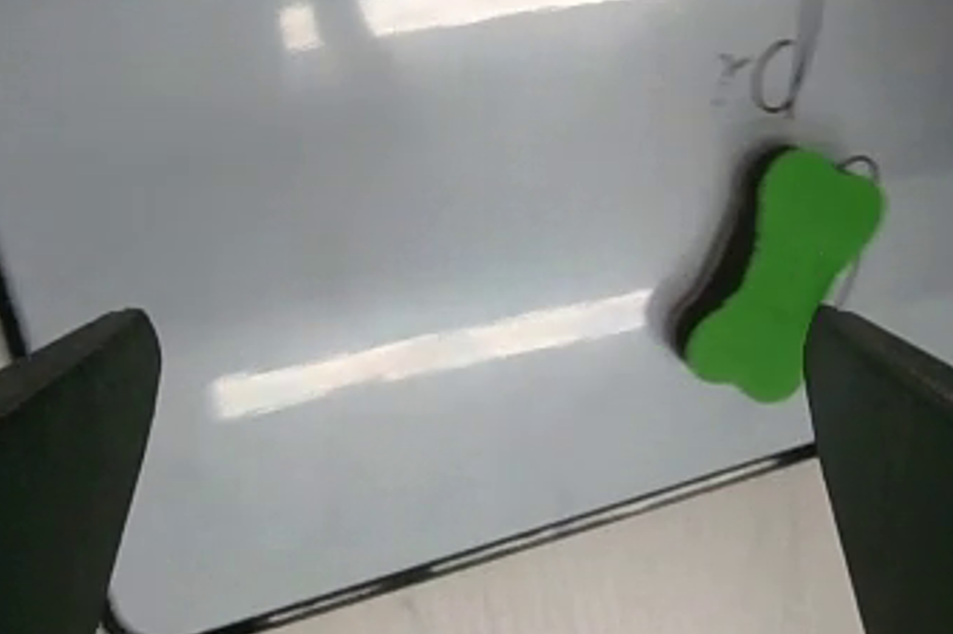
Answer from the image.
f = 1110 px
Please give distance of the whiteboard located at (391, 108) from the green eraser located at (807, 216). 4.8 inches
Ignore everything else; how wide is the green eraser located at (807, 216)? 1.3 inches
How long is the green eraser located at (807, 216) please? 2.7 inches
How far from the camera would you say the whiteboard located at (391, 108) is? 11.6 inches
